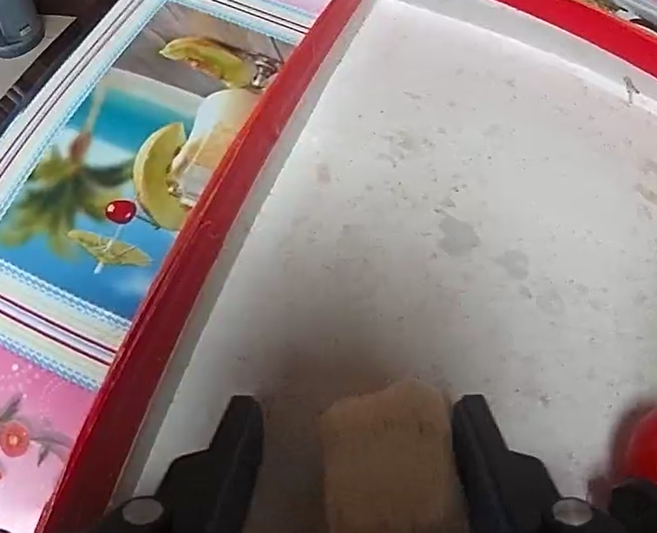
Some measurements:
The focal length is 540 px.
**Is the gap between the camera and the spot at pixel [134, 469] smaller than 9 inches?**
Yes

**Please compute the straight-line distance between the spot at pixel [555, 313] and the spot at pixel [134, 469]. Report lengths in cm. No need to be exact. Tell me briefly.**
The spot at pixel [555, 313] and the spot at pixel [134, 469] are 12 centimetres apart.

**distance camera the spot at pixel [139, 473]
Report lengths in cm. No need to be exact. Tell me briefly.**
The spot at pixel [139, 473] sits 12 centimetres from the camera.

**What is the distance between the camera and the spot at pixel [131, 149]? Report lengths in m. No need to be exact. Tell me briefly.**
In camera coordinates, the spot at pixel [131, 149] has a depth of 0.16 metres.

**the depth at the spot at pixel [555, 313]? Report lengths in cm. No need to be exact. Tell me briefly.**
The camera sees the spot at pixel [555, 313] at a depth of 15 centimetres.

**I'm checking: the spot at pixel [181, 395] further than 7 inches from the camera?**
No

